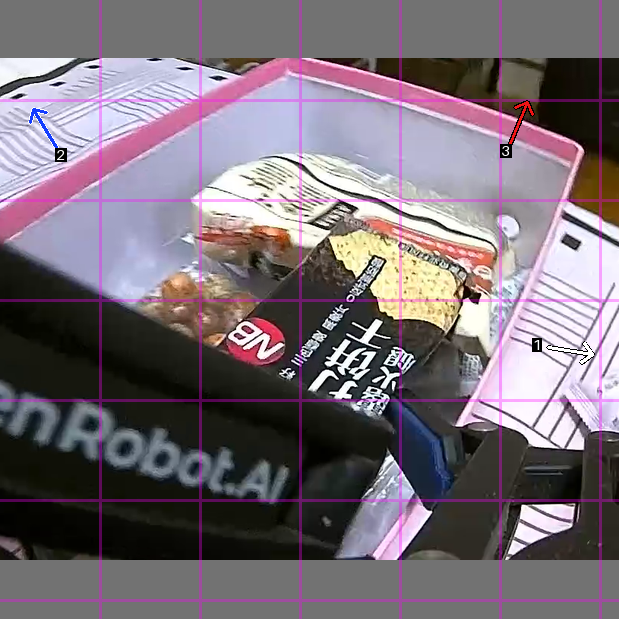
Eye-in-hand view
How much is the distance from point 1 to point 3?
around 1413mm
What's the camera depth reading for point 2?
around 532mm
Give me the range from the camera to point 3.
around 1509mm
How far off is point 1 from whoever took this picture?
around 334mm
